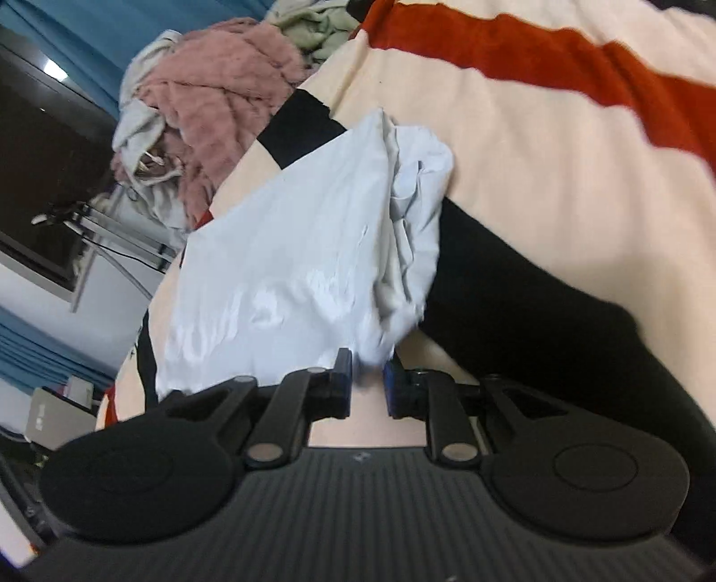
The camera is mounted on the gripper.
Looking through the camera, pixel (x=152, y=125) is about 78.9 centimetres away.
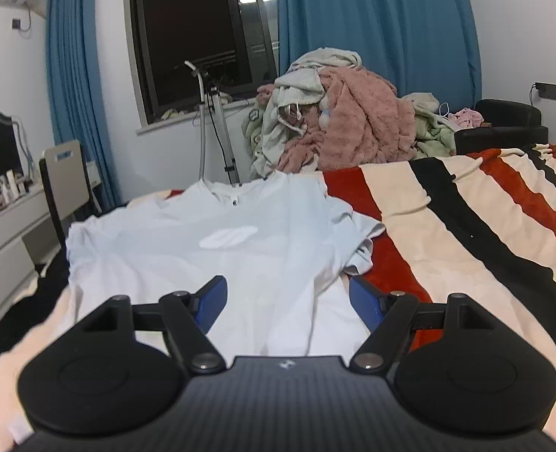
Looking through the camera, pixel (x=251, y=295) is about 30.7 centimetres away.
